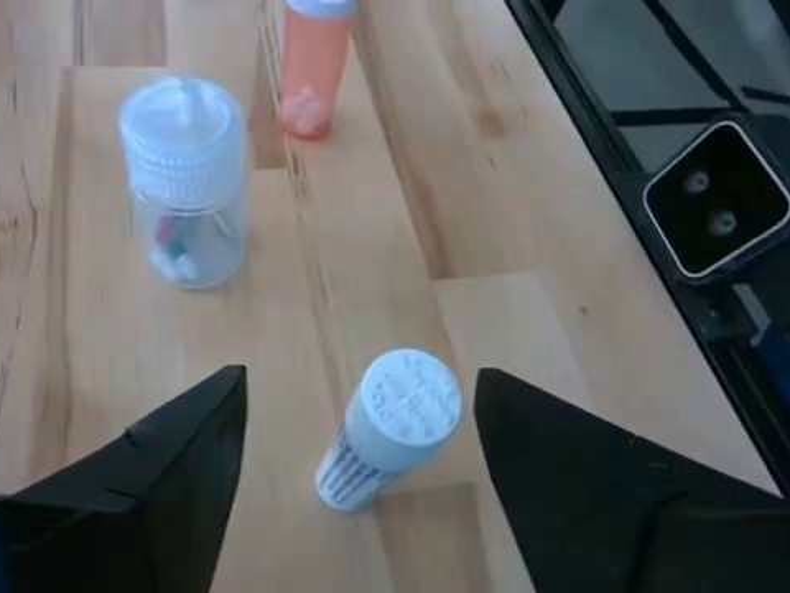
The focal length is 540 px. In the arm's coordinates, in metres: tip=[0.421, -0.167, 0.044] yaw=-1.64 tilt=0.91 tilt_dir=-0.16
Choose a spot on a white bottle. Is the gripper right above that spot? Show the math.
White bottle: pixel (389, 432)
Spot straight below the gripper: (372, 394)
Gap right in the picture: about -0.001 m
Gap up in the picture: about -0.013 m
Picture right, in the arm's axes = (cos(yaw), sin(yaw)) = (cos(-1.64), sin(-1.64)) = (-0.069, -0.998)
Picture up, in the arm's axes = (-sin(yaw), cos(yaw)) = (0.998, -0.069)
Move = gap right * picture right + gap up * picture up = -0.001 * (-0.069, -0.998) + (-0.013) * (0.998, -0.069) = (-0.013, 0.002) m
Target = tip + move = (0.421, -0.167) + (-0.013, 0.002) = (0.408, -0.165) m
Length of the move = sqrt((-0.013)^2 + 0.002^2) = 0.013 m
Lined up (within 0.02 m)? 0.013 < 0.02, so yes
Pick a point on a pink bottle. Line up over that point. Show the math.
Pink bottle: pixel (311, 66)
Spot straight below the gripper: (372, 394)
Gap right in the picture: about -0.013 m
Gap up in the picture: about 0.132 m
Picture right, in the arm's axes = (cos(yaw), sin(yaw)) = (cos(-1.64), sin(-1.64)) = (-0.069, -0.998)
Picture up, in the arm's axes = (-sin(yaw), cos(yaw)) = (0.998, -0.069)
Move = gap right * picture right + gap up * picture up = -0.013 * (-0.069, -0.998) + 0.132 * (0.998, -0.069) = (0.133, 0.004) m
Target = tip + move = (0.421, -0.167) + (0.133, 0.004) = (0.554, -0.163) m
Length of the move = sqrt(0.133^2 + 0.004^2) = 0.133 m
Lined up before moving (within 0.02 m)? 0.133 >= 0.02, so no
